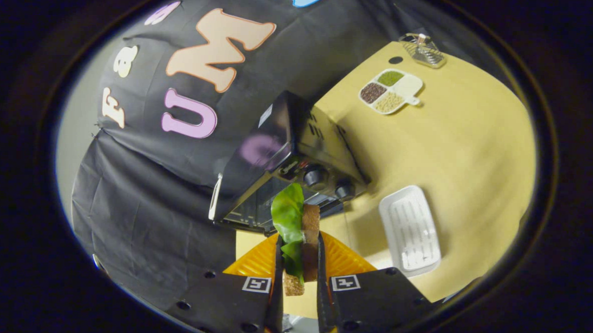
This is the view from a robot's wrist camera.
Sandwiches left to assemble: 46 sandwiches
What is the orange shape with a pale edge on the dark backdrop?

It is a decorative letter M.

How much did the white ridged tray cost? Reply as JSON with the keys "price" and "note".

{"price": null, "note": "The photo does not show what the tray cost, so I can't tell."}

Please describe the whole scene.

A gripper with orange parts holds a piece of bread and a green leaf in front of a black toaster oven on a yellowish table. A white tray and a small divided dish also sit on the table. Behind them is a dark backdrop with colorful letters on it.

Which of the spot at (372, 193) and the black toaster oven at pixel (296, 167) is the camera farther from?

The spot at (372, 193).

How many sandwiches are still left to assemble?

46 sandwiches

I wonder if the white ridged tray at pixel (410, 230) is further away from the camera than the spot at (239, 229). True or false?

False.

